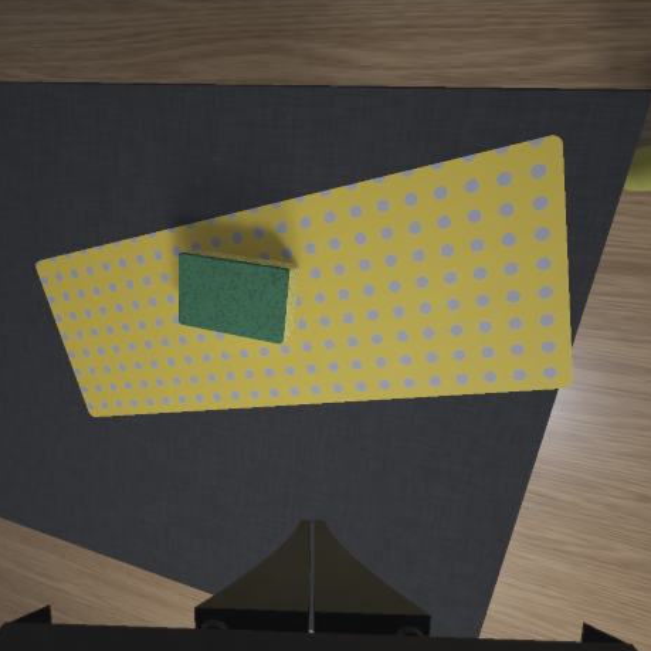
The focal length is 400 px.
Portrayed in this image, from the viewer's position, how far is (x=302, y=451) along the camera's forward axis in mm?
454

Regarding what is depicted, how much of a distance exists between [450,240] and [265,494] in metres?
0.36

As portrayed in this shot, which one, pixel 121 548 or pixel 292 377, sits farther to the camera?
pixel 121 548

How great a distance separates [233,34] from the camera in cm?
105.7

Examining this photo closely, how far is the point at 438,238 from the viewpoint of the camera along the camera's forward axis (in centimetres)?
35.9

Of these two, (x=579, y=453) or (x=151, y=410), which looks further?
(x=579, y=453)

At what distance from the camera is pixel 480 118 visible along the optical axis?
12.92 inches

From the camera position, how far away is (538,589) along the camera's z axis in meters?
1.29

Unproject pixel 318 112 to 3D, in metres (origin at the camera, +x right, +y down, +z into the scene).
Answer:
(-0.007, -0.186, 0.354)

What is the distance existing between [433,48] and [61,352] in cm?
101.8

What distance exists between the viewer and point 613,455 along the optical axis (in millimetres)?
1125

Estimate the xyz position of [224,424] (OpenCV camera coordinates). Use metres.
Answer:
(-0.122, 0.120, 0.471)

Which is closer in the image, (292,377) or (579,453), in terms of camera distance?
(292,377)

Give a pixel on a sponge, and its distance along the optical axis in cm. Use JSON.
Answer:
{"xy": [237, 295], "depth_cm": 38.0}

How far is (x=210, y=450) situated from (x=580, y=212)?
1.481 feet

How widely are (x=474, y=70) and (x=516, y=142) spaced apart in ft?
2.62

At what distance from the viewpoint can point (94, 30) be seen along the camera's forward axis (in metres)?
1.14

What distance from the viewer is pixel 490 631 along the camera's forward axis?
1.38 meters
